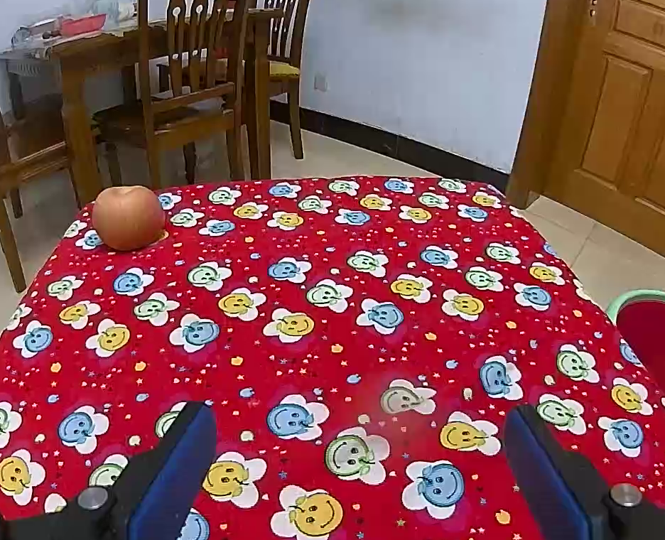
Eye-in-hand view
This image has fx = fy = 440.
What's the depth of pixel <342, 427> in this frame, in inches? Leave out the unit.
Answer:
10.1
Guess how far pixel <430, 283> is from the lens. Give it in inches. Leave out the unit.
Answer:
15.0
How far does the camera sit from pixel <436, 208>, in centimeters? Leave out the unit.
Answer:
50.4
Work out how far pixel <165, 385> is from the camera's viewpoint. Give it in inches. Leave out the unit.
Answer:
11.0
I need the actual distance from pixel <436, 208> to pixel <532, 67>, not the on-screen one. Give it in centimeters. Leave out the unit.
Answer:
136.2
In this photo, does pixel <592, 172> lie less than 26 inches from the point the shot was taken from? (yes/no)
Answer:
no
